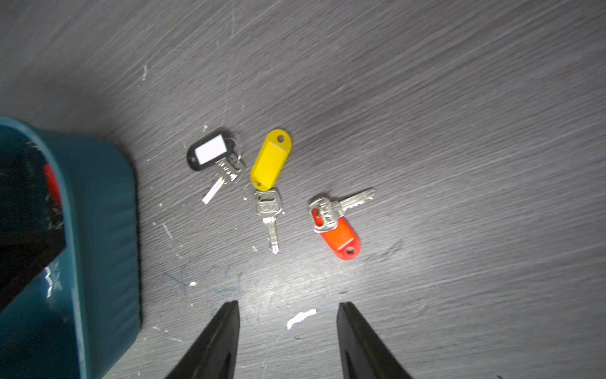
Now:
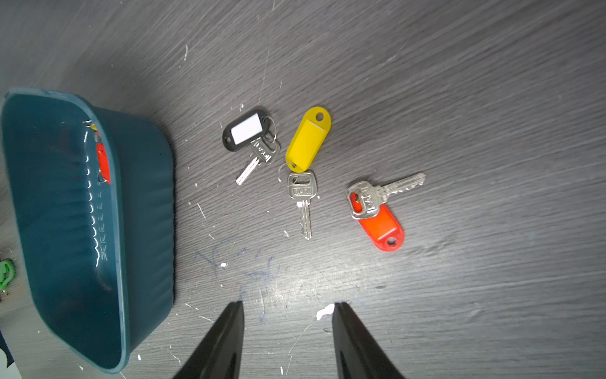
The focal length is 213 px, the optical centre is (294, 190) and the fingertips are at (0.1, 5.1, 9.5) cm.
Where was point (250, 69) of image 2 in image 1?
[212, 92]
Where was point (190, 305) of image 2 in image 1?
[159, 328]
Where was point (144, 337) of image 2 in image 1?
[109, 367]
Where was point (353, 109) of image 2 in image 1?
[311, 132]
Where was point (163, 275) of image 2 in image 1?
[128, 299]
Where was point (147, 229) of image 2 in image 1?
[108, 253]
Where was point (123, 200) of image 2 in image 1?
[78, 221]
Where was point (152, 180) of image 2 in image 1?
[111, 201]
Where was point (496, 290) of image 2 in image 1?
[436, 287]
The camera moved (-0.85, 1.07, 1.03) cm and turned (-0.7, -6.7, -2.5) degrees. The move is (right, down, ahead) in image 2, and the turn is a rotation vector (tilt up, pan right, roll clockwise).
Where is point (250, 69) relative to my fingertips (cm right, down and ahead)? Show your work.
Match in image 1: (212, 92)
Lens distortion: small, but non-square pixels can throw off triangulation
Estimated depth ≈ 17.4 cm
Right of the camera ≈ -3.6 cm
Down from the camera ≈ -9.2 cm
Offset = (right, down, depth) - fingertips = (-3.6, -9.2, 17.4) - (0.1, 5.1, 9.5) = (-3.7, -14.3, 7.9) cm
Would the fingertips close on that exact spot? no
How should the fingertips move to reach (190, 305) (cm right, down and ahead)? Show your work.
Match in image 1: (159, 328)
Lens distortion: small
Corrected for the turn = (159, 328) rotated by (0.7, 6.7, 2.5) degrees = (187, 311)
Disparity in y = 311 - 305 = 6 px, too small to triangulate
Estimated depth ≈ 25.4 cm
Right of the camera ≈ -12.5 cm
Down from the camera ≈ 12.8 cm
Offset = (right, down, depth) - fingertips = (-12.5, 12.8, 25.4) - (0.1, 5.1, 9.5) = (-12.6, 7.7, 15.9) cm
Would the fingertips close on that exact spot? no
